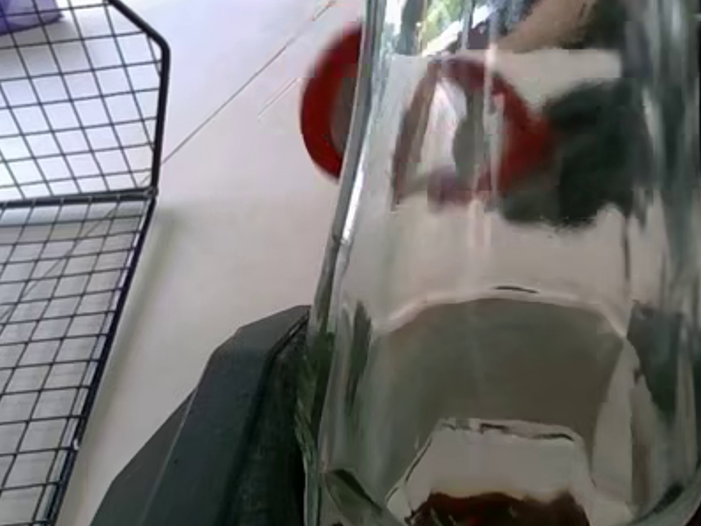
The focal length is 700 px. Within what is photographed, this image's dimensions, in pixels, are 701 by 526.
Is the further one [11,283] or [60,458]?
[11,283]

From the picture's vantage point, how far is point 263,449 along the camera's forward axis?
0.230ft

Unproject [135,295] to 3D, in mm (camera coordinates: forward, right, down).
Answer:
(280, -82, 13)

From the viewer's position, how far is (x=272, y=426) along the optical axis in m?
0.073

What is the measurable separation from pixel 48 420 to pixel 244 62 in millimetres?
301

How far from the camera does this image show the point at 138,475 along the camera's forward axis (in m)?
0.067

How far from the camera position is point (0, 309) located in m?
0.278

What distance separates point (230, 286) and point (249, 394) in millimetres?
207

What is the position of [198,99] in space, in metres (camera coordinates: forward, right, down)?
(0.422, -0.088, -0.095)

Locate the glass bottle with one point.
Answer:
(505, 383)

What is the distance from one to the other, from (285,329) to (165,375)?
0.565ft

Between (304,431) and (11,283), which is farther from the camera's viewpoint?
(11,283)

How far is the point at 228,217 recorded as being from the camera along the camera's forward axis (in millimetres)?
317

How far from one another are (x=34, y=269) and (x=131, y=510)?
258 mm

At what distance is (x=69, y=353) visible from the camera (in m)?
0.254

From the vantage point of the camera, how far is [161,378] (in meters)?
0.240

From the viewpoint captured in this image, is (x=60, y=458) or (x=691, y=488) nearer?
(x=691, y=488)

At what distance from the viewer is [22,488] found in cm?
20.8
